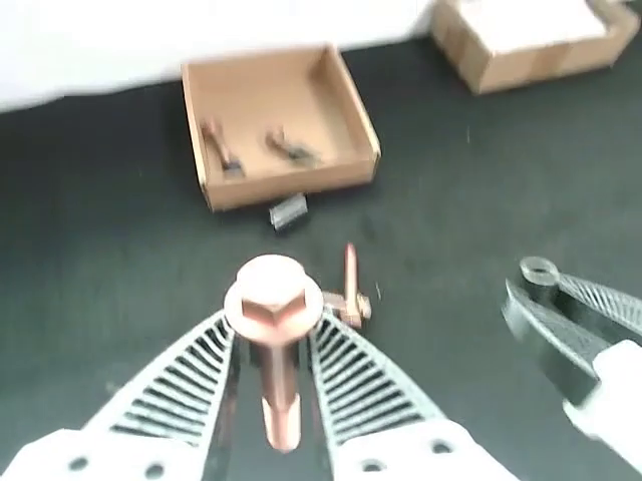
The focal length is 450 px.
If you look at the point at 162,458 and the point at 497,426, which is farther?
the point at 497,426

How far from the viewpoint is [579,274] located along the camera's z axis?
39.8 cm

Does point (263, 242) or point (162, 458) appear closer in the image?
point (162, 458)

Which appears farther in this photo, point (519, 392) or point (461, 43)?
point (461, 43)

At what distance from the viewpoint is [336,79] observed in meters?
0.544

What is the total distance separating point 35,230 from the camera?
0.450 metres

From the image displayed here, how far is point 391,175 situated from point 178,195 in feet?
0.743

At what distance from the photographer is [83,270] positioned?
16.49 inches

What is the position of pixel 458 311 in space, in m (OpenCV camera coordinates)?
(0.114, 0.061, 0.380)

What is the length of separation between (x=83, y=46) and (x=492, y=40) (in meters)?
0.495

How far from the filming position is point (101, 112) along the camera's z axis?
1.854 feet

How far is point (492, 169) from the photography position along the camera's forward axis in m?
0.483

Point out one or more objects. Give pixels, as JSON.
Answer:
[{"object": "copper hex-head bolt", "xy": [272, 302]}]

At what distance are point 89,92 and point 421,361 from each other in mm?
529

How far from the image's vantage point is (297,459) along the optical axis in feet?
1.034

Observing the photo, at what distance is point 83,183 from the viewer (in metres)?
0.490

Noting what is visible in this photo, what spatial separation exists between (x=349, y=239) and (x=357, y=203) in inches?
1.85

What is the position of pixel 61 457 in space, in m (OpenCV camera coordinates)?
(-0.042, 0.035, 0.073)
